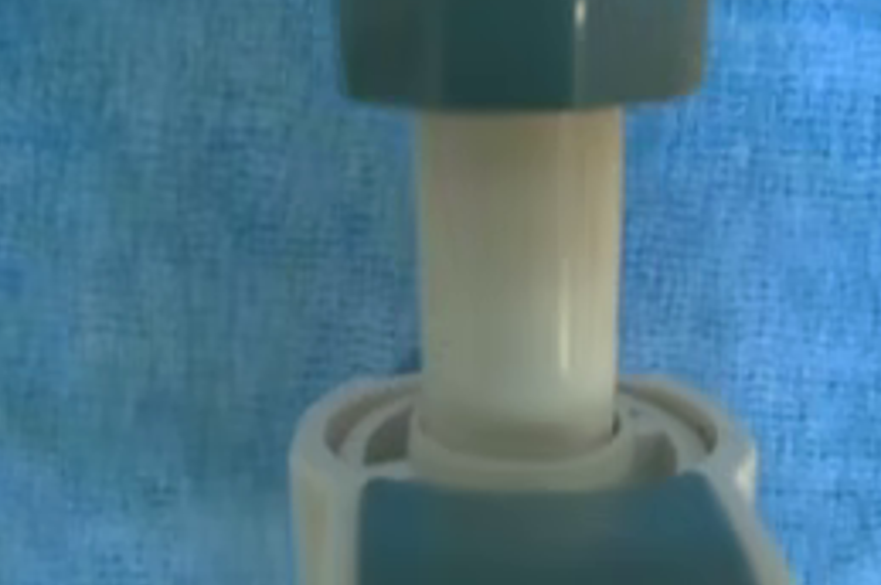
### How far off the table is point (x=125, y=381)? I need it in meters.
0.000 meters

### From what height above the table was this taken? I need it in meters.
0.212 meters

